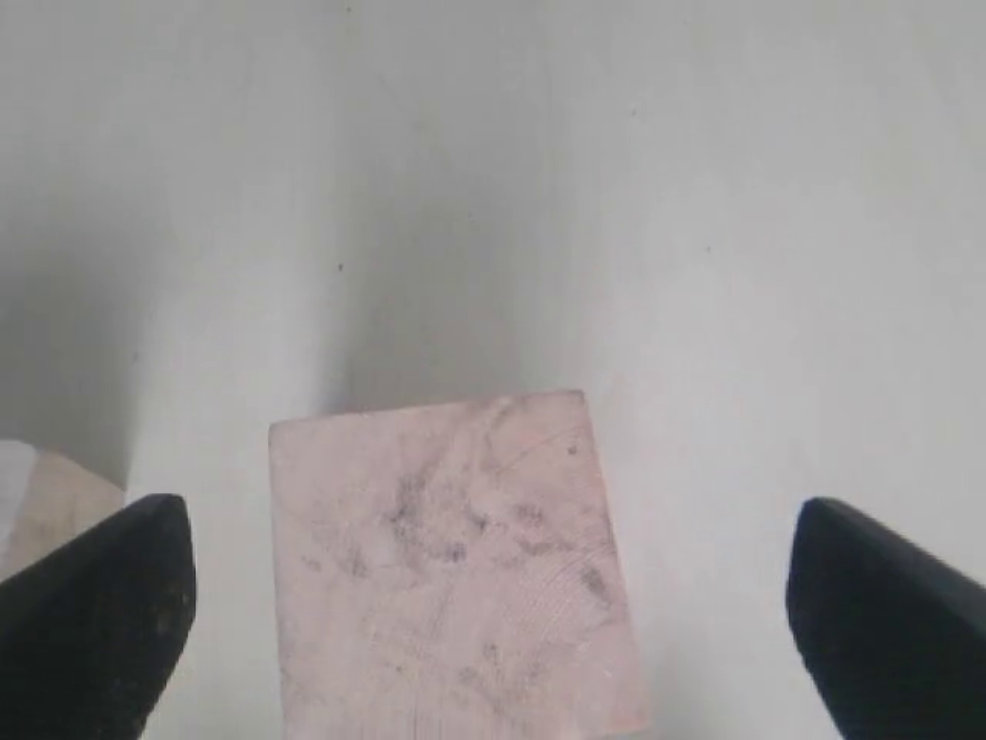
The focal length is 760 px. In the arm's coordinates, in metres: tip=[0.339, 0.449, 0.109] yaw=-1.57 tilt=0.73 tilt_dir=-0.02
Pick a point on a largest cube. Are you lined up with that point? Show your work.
Largest cube: pixel (453, 563)
Spot straight below the gripper: (476, 572)
Offset right in the image ≈ -0.005 m
Offset up in the image ≈ 0.001 m
Image right, in the arm's axes = (cos(yaw), sin(yaw)) = (cos(-1.57), sin(-1.57)) = (0.001, -1.000)
Image up, in the arm's axes = (-sin(yaw), cos(yaw)) = (1.000, 0.001)
Move = offset right × image right + offset up × image up = -0.005 × (0.001, -1.000) + 0.001 × (1.000, 0.001) = (0.001, 0.005) m
Goal = tip + move = (0.339, 0.449) + (0.001, 0.005) = (0.340, 0.454) m
Length of the move = √(0.001² + 0.005²) = 0.005 m
Lined up (within 0.02 m)? 0.005 < 0.02, so yes
